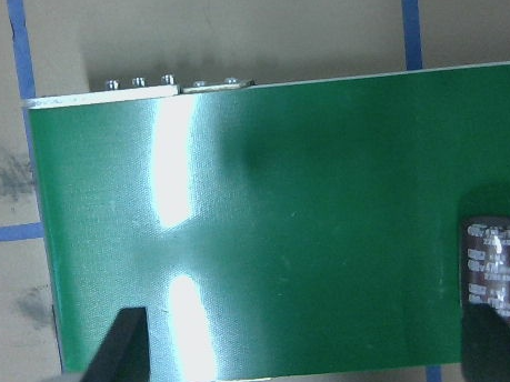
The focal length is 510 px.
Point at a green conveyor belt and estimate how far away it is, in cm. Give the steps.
Position in the image: (278, 220)
Endpoints: (320, 82), (345, 370)
Size in pixels = √((345 - 320)² + (370 - 82)²) = 289 px
Real size ≈ 14.8 cm
Depth = focal length × real size / size in pixels = 510 × 14.8 / 289 = 26.1 cm
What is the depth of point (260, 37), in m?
0.316
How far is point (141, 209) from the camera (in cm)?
26.1
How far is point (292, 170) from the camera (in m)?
0.257
